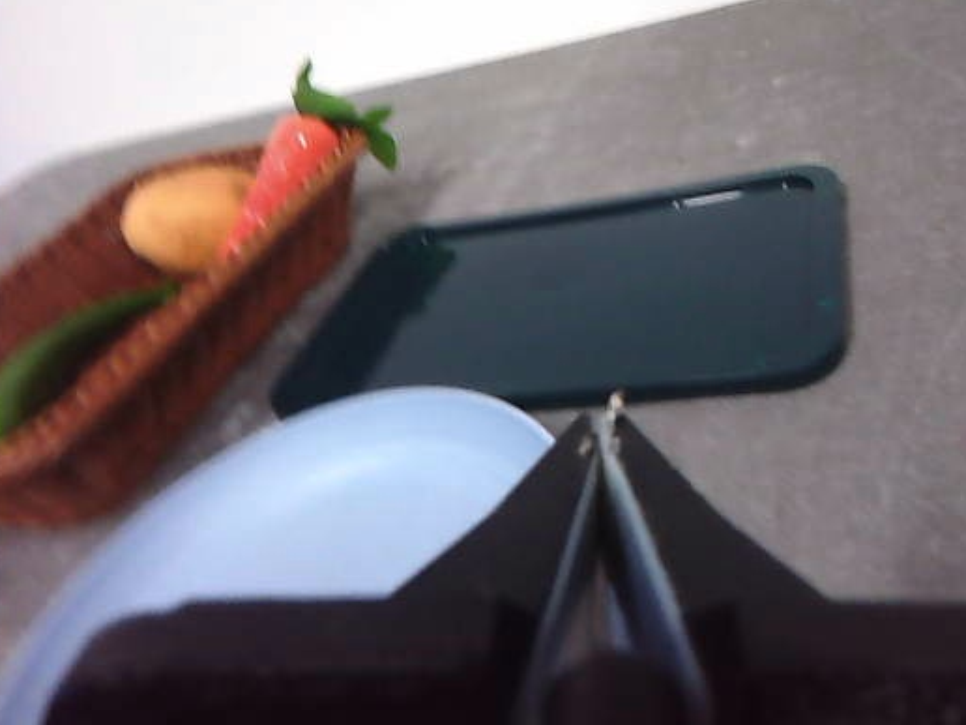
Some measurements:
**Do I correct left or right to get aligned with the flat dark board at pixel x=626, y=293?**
right

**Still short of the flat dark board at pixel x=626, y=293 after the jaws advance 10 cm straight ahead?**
yes

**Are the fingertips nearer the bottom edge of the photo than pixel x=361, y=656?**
no

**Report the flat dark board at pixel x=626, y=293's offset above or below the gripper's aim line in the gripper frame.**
down: 7.9 cm

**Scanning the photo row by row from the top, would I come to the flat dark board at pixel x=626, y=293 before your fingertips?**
yes

